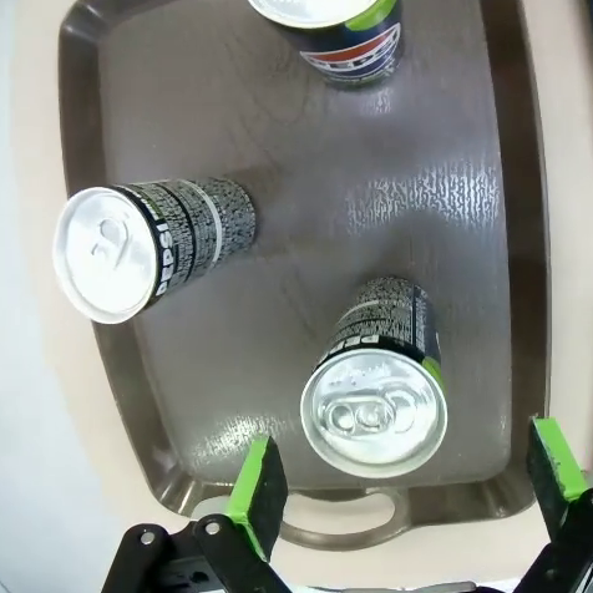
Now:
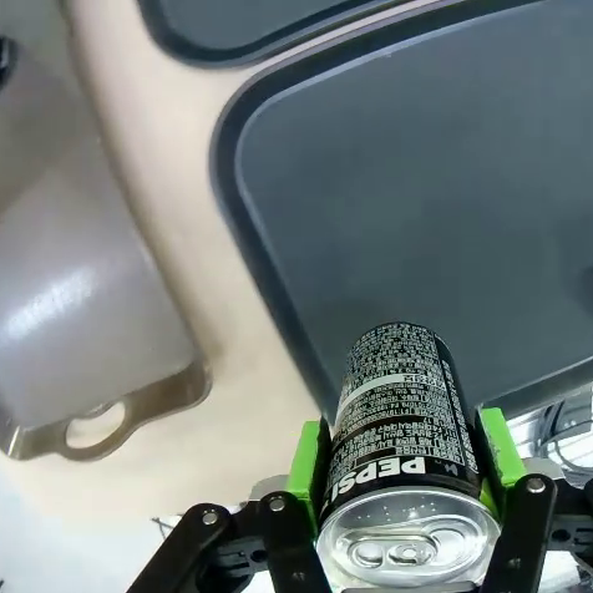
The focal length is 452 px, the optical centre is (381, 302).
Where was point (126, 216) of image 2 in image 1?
[512, 328]
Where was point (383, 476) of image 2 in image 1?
on the gripper
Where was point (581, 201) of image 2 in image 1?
out of view
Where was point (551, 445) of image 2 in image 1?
out of view
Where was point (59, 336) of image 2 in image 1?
hidden
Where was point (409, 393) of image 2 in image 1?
moved
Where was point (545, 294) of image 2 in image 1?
out of view
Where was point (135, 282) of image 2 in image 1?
[485, 392]
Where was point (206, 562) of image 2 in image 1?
on the gripper
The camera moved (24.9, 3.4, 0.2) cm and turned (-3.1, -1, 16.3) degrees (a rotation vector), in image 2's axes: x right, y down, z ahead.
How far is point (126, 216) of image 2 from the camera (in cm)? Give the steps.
Same point in image 1: (512, 328)
Lens distortion: too large to triangulate
Depth ≈ 26.0 cm
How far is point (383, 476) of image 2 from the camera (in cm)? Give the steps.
Same point in image 1: it moves with the camera, so can't triangulate
Depth ≈ 10.3 cm
